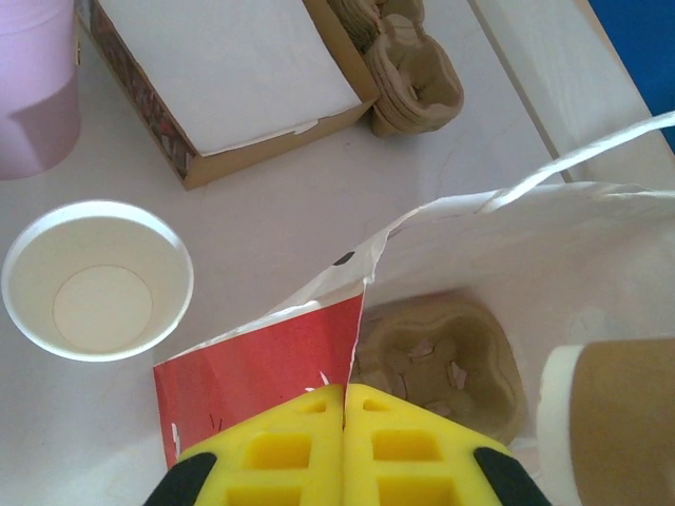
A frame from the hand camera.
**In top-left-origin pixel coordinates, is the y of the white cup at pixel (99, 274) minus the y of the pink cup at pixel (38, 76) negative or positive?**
positive

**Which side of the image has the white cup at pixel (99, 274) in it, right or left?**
left

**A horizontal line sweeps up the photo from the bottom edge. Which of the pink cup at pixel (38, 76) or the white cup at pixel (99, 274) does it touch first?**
the white cup

